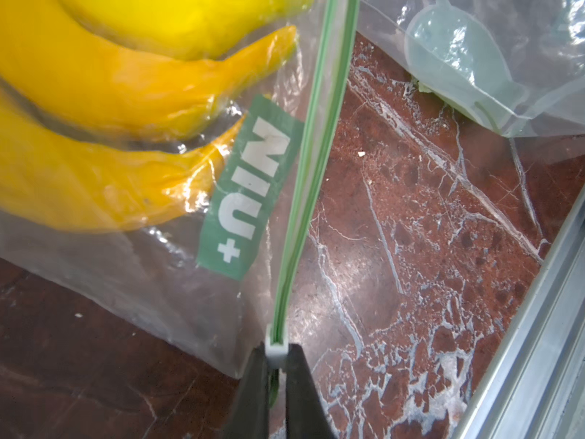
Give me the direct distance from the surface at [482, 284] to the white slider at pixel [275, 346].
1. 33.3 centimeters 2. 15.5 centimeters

2. 15.5 centimeters

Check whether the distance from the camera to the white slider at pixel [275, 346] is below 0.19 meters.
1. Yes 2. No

1. Yes

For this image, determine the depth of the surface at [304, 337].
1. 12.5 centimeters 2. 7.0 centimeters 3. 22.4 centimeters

1. 12.5 centimeters

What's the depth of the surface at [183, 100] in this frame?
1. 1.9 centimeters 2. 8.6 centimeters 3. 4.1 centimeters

2. 8.6 centimeters

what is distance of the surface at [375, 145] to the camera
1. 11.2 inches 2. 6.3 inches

2. 6.3 inches

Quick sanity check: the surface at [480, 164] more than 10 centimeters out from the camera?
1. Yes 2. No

1. Yes

